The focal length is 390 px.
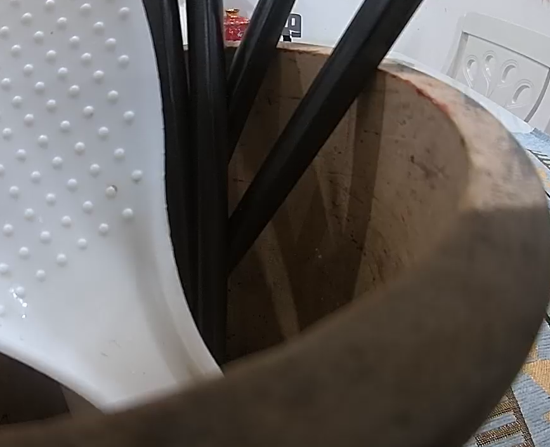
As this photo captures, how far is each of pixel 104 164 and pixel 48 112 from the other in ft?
0.037

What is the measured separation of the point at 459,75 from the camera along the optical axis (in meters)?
0.850

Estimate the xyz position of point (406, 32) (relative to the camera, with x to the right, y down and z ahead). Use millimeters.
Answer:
(397, -546, 973)

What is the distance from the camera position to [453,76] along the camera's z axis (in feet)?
2.855

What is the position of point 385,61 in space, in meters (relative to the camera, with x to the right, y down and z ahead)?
(0.021, -0.030, 0.065)

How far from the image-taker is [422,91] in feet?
0.170

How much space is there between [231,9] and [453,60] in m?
0.553

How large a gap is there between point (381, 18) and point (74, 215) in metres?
0.058

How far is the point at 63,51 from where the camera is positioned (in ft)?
0.152

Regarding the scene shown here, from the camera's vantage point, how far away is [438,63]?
0.924 m

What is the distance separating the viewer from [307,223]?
9.4 centimetres

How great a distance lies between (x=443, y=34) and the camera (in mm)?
983

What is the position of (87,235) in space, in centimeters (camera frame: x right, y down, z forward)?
(-2.6, 0.1, 5.0)

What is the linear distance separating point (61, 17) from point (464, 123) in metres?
0.055

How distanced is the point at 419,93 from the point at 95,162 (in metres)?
0.047

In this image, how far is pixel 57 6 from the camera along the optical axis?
4.4cm

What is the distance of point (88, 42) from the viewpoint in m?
0.048
